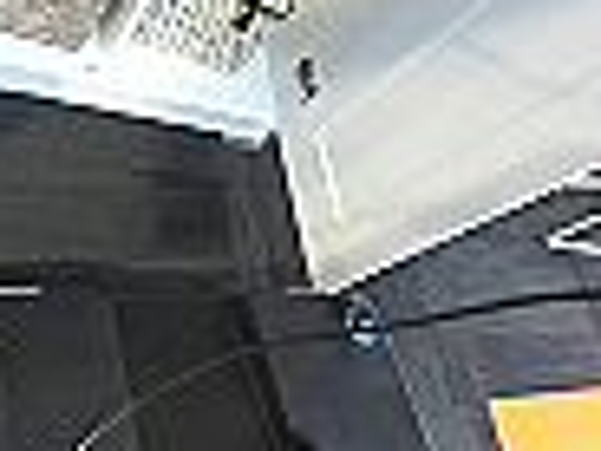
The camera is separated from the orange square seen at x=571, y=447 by 59.8 in.
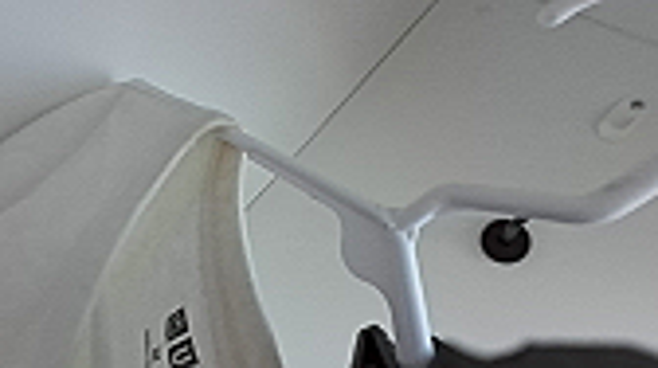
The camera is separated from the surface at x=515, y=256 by 14.6 in.
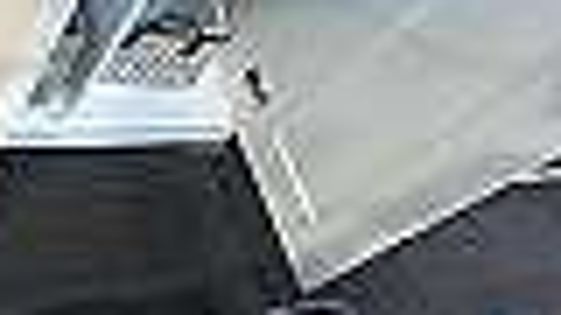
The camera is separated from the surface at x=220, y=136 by 55.2 in.
